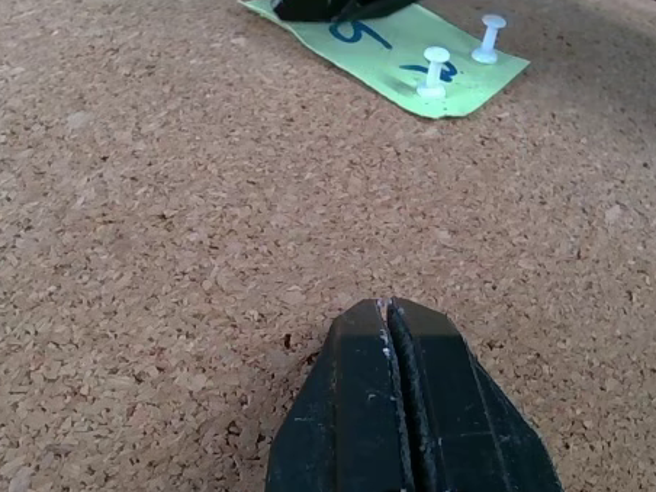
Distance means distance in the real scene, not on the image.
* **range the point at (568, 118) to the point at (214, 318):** 0.122 metres
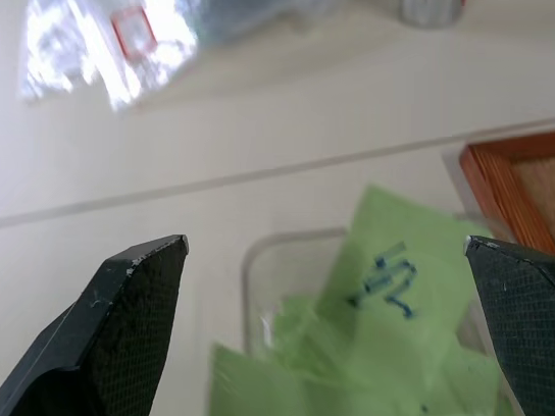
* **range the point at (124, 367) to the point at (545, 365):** 0.073 metres
